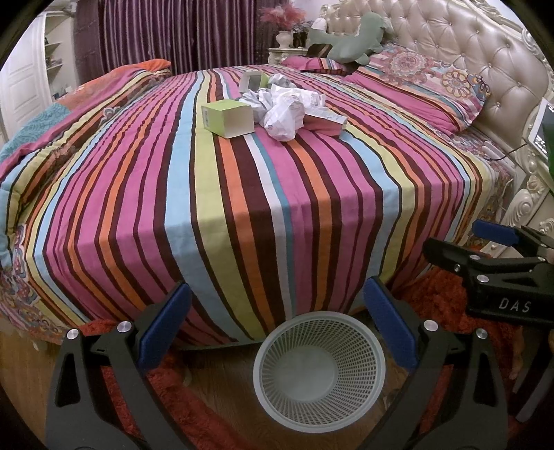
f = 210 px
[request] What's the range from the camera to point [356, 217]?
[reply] 10.1 inches.
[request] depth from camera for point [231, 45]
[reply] 75.7 inches.
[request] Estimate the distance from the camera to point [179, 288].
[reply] 3.8 inches.
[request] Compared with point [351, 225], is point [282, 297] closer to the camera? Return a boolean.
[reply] False
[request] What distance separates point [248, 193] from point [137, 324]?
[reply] 7.3 inches.
